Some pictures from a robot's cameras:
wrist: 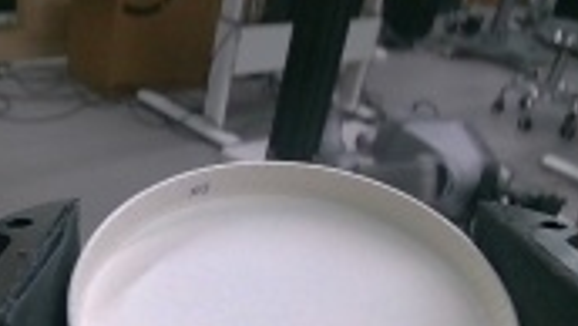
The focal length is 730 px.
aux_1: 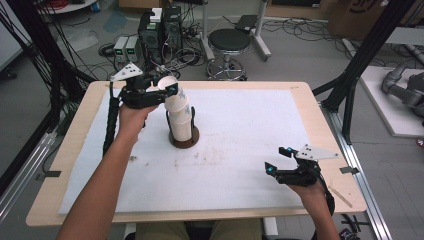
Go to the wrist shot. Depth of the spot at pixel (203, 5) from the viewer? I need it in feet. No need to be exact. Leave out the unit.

9

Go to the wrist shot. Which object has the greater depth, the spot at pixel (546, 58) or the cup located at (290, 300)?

spot at pixel (546, 58)

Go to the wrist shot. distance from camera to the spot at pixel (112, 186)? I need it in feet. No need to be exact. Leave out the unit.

6

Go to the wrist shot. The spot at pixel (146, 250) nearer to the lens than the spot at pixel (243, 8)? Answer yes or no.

Yes

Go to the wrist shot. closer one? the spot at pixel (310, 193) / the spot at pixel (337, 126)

spot at pixel (310, 193)

